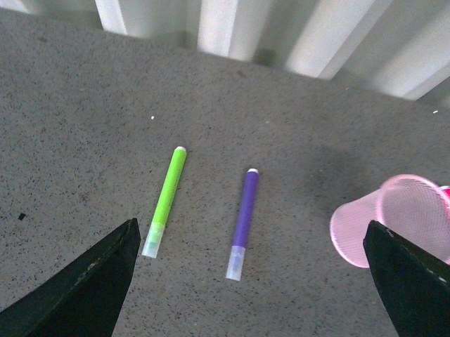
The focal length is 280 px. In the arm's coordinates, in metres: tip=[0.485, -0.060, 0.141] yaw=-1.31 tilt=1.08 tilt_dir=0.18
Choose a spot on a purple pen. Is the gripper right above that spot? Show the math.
Purple pen: at (249, 194)
Spot straight below the gripper: (195, 303)
Error right in the picture ~ 0.055 m
Error up in the picture ~ 0.119 m
Picture right, in the arm's axes = (cos(yaw), sin(yaw)) = (cos(-1.31), sin(-1.31)) = (0.258, -0.966)
Picture up, in the arm's axes = (-sin(yaw), cos(yaw)) = (0.966, 0.258)
Move = error right * picture right + error up * picture up = 0.055 * (0.258, -0.966) + 0.119 * (0.966, 0.258) = (0.129, -0.022) m
Goal = tip + move = (0.485, -0.060) + (0.129, -0.022) = (0.614, -0.082) m
Length of the move = sqrt(0.129**2 + (-0.022)**2) = 0.131 m
Lined up (within 0.02 m)? 0.131 >= 0.02, so no
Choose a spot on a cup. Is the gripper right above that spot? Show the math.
Cup: at (408, 203)
Spot straight below the gripper: (195, 303)
Error right in the picture ~ 0.220 m
Error up in the picture ~ 0.096 m
Picture right, in the arm's axes = (cos(yaw), sin(yaw)) = (cos(-1.31), sin(-1.31)) = (0.258, -0.966)
Picture up, in the arm's axes = (-sin(yaw), cos(yaw)) = (0.966, 0.258)
Move = error right * picture right + error up * picture up = 0.220 * (0.258, -0.966) + 0.096 * (0.966, 0.258) = (0.149, -0.188) m
Goal = tip + move = (0.485, -0.060) + (0.149, -0.188) = (0.634, -0.248) m
Length of the move = sqrt(0.149**2 + (-0.188)**2) = 0.240 m
Lined up (within 0.02 m)? 0.240 >= 0.02, so no
